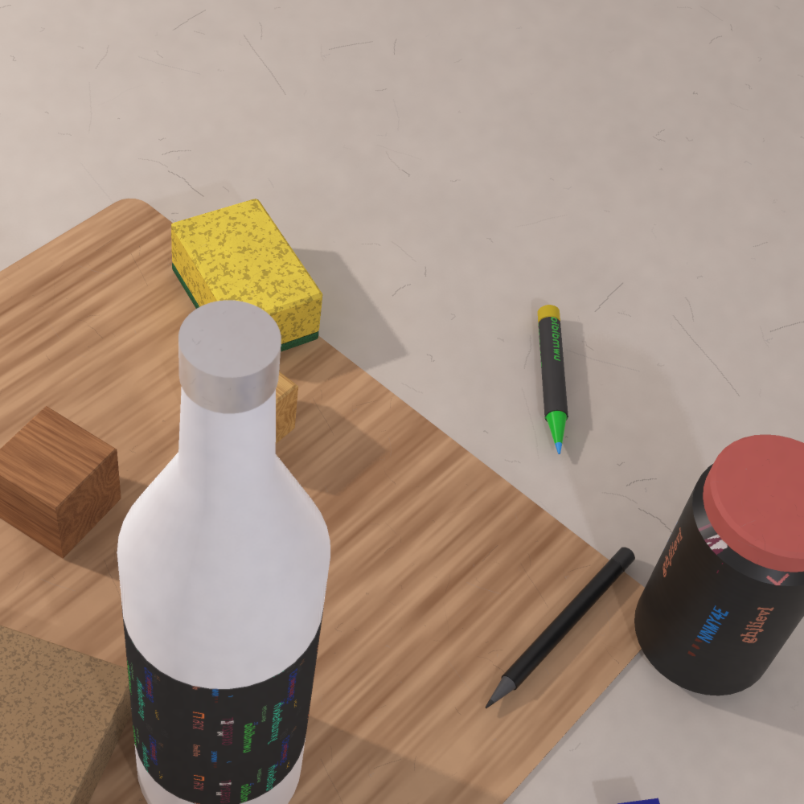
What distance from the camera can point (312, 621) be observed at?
0.50 metres

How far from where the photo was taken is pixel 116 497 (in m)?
0.71

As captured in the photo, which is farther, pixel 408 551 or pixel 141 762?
pixel 408 551

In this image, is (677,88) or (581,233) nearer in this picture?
(581,233)

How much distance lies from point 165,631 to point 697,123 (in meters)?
0.64

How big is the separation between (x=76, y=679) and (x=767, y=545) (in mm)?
313

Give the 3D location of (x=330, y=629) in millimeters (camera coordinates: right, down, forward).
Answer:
(-36, 114, 685)

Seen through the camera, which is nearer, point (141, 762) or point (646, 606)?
point (141, 762)

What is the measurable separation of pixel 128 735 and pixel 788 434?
0.41m

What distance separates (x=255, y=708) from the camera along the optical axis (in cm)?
51.6

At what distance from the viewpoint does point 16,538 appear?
0.70 m

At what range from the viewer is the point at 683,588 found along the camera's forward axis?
0.64 metres

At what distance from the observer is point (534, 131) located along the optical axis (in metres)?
0.94

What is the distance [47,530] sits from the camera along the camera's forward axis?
2.228 ft

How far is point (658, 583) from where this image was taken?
664 millimetres

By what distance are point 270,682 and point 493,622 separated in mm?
216

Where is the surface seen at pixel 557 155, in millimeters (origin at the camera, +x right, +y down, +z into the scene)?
(106, -168, 931)

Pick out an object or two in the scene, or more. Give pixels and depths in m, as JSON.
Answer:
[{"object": "pen", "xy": [562, 624], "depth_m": 0.691}, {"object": "jar", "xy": [730, 571], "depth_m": 0.602}]
